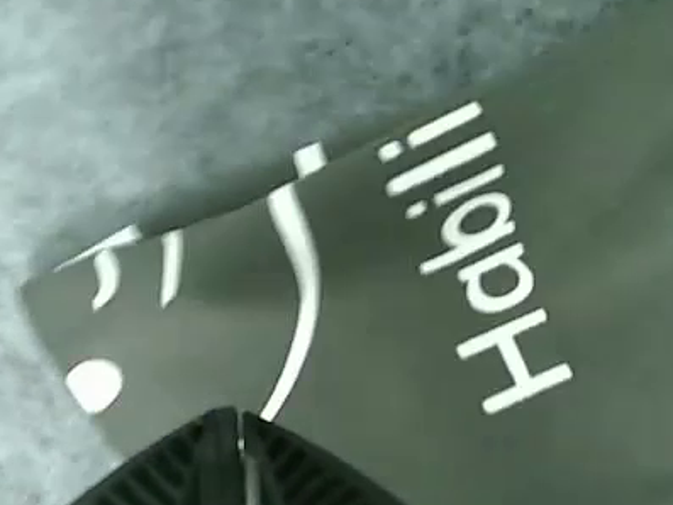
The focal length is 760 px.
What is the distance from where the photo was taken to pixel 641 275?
0.159 metres

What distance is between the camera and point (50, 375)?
16.4cm

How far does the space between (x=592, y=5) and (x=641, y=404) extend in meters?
0.081

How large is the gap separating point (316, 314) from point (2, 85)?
75 millimetres

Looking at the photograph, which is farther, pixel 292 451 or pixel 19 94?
pixel 19 94

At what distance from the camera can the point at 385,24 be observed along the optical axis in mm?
147

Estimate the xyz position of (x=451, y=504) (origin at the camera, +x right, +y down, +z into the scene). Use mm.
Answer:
(24, 53, 161)

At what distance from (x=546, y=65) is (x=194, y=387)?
9.3 cm

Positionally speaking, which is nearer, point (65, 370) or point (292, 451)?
point (292, 451)

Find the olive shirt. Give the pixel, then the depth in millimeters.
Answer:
(590,249), 157 millimeters

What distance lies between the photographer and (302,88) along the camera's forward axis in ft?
0.492

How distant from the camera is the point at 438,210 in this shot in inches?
6.12

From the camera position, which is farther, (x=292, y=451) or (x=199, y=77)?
(x=199, y=77)

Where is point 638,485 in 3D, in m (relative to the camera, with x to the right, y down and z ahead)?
(0.062, 0.048, 0.160)

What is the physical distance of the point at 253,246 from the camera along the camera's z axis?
150mm

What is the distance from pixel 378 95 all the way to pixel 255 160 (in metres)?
0.027

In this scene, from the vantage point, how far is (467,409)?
0.158m

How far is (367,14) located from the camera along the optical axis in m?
0.147
